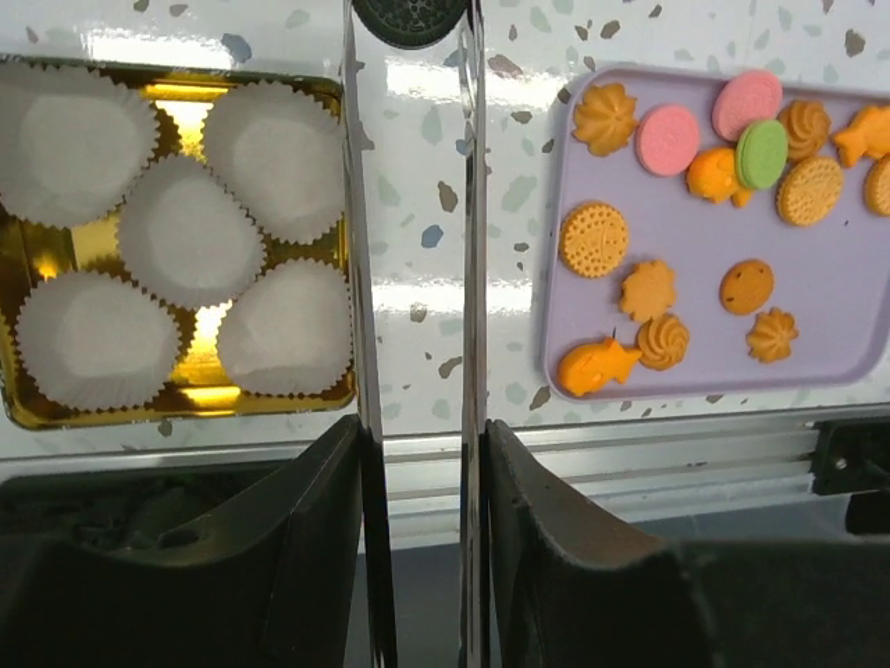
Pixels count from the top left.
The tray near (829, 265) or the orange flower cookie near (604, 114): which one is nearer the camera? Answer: The orange flower cookie.
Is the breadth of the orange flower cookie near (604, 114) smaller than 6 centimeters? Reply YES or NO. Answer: YES.
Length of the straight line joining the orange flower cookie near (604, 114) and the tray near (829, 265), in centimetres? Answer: 23.2 centimeters.
